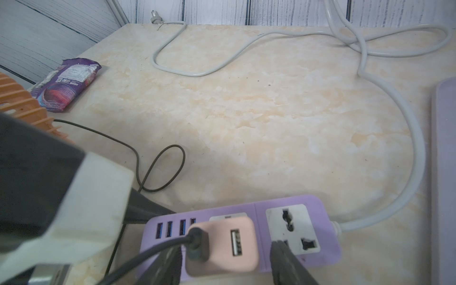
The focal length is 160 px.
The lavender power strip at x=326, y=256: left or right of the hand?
right
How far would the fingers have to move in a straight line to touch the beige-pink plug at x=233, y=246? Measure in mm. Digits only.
12
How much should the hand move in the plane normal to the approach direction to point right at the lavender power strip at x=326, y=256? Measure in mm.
69 right / 23 down
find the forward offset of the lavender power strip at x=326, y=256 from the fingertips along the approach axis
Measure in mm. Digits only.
5
